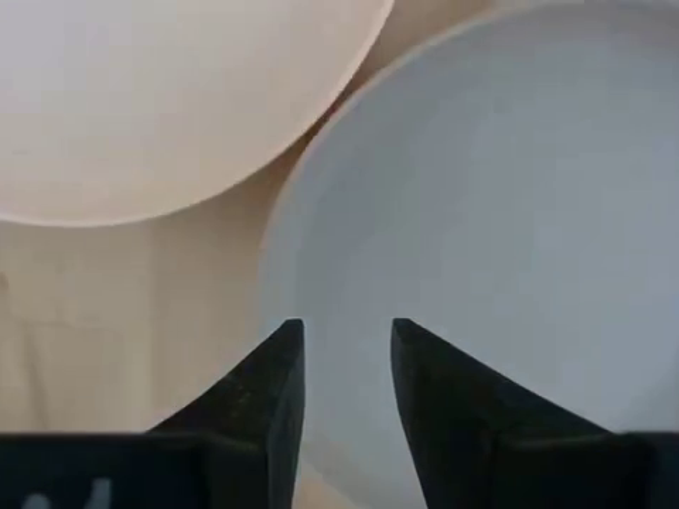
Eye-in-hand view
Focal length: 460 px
The forward offset of the grey plate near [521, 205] from the gripper's fingertips along the tool axis is 4.4 cm.
The left/right gap between the gripper fingers and the grey plate measures 5.6 cm to the right.
For the fingers to point right at the grey plate, the wrist-cam view says move up.
